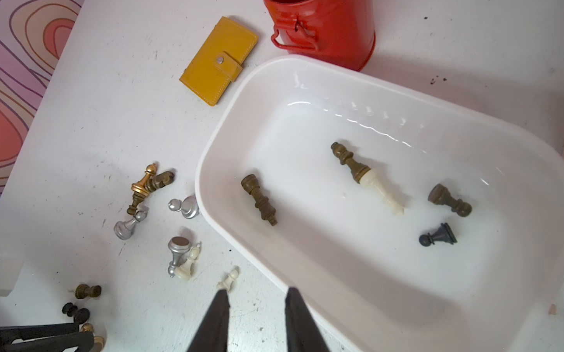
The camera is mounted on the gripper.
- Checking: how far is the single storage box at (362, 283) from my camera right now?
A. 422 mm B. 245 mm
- B. 245 mm
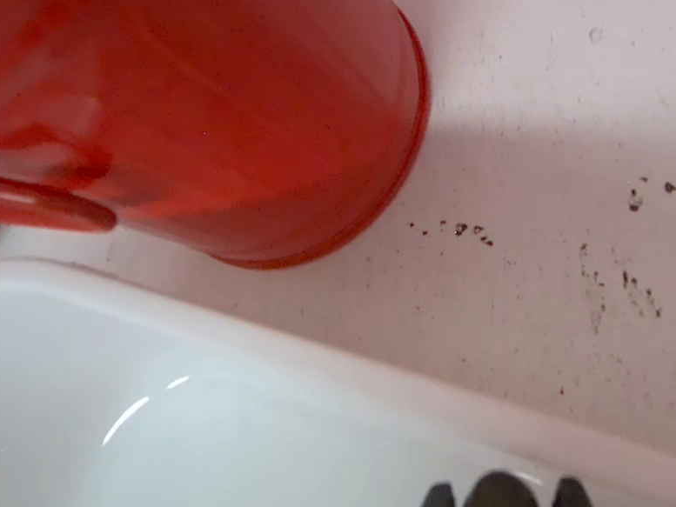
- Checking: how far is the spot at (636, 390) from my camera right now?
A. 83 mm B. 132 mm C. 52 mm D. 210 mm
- B. 132 mm
